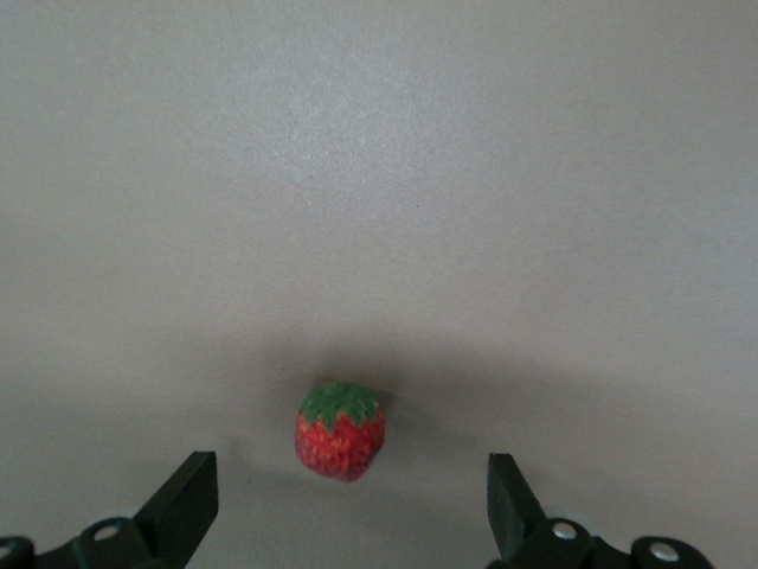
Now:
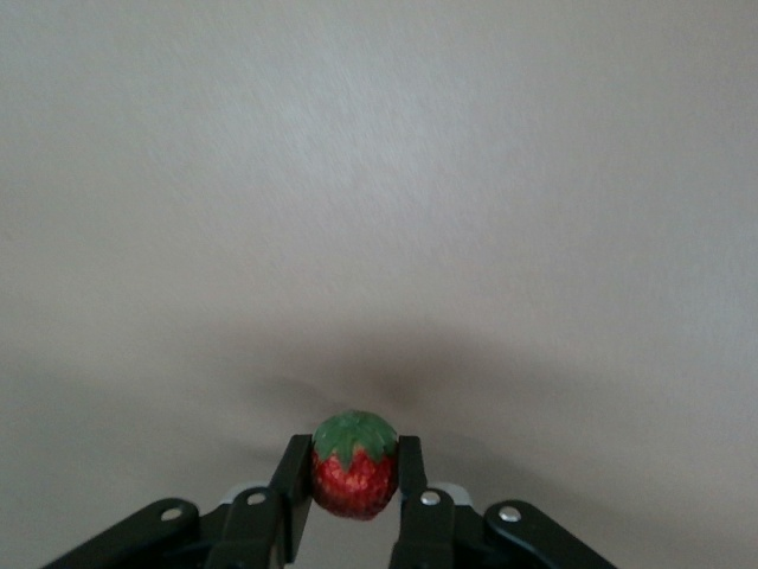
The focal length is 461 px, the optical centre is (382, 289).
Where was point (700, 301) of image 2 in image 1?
[705, 169]
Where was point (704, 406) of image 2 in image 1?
[716, 281]
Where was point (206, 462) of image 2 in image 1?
[194, 374]
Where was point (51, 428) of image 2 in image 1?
[29, 348]
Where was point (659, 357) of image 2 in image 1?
[665, 231]
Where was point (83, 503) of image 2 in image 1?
[67, 426]
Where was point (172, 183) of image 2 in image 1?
[142, 76]
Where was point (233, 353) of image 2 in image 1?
[216, 255]
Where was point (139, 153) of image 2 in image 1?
[104, 47]
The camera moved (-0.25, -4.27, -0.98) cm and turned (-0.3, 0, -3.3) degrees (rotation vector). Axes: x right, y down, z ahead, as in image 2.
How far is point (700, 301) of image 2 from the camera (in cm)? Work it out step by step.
In image 1: (705, 169)
Lens distortion: small
Without the rotation = (705, 169) rotated by (0.3, 0, 3.3) degrees = (712, 185)
Parallax in y = 185 - 301 = -116 px
Pixels from centre = 185 - 289 = -104 px
Depth = (focal length × move down - pixels from centre × move ahead) / parallax = (461 × (-4.27) - (-104) × (-0.98)) / (-116) = (-1968.47 - 101.92) / (-116) = -2070.39 / (-116) = 17.8 cm
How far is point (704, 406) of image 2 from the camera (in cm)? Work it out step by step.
In image 1: (716, 281)
Lens distortion: small
Without the rotation = (716, 281) rotated by (0.3, 0, 3.3) degrees = (716, 298)
Parallax in y = 298 - 406 = -108 px
Pixels from centre = 298 - 289 = 9 px
Depth = (focal length × move down - pixels from centre × move ahead) / parallax = (461 × (-4.27) - 9 × (-0.98)) / (-108) = (-1968.47 - (-8.82)) / (-108) = -1959.65 / (-108) = 18.1 cm
